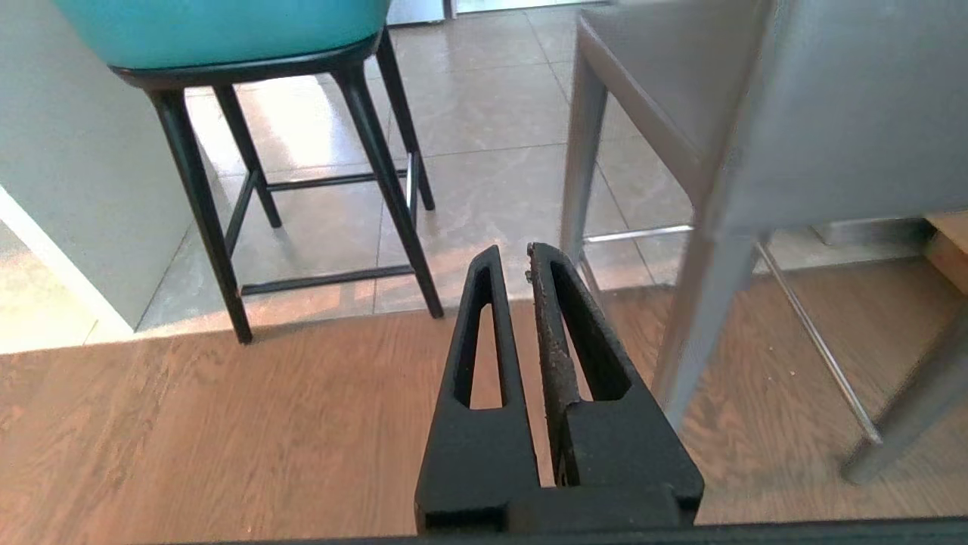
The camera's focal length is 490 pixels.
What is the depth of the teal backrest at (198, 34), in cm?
57.4
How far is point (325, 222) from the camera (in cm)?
125.2
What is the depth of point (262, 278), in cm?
112.3
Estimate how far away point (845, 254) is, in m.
1.072
